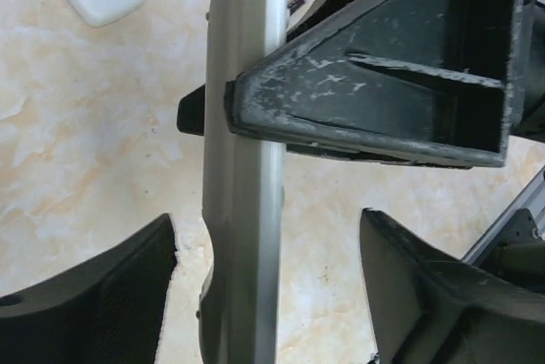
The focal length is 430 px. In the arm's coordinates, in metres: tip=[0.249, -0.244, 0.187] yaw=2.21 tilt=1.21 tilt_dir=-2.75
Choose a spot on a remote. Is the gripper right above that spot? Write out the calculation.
Remote: pixel (243, 177)
Spot straight below the gripper: (138, 251)
Error right in the picture ≈ -0.027 m, ignoring height (the point only appears right of the landing spot because of the viewpoint)
Error up in the picture ≈ 0.006 m
Picture right, in the arm's axes = (cos(yaw), sin(yaw)) = (cos(2.21), sin(2.21)) = (-0.597, 0.803)
Picture up, in the arm's axes = (-sin(yaw), cos(yaw)) = (-0.803, -0.597)
Move = error right * picture right + error up * picture up = -0.027 * (-0.597, 0.803) + 0.006 * (-0.803, -0.597) = (0.011, -0.025) m
Target = tip + move = (0.249, -0.244) + (0.011, -0.025) = (0.260, -0.269) m
Length of the move = sqrt(0.011^2 + (-0.025)^2) = 0.027 m
Lined up (within 0.02 m)? 0.027 >= 0.02, so no
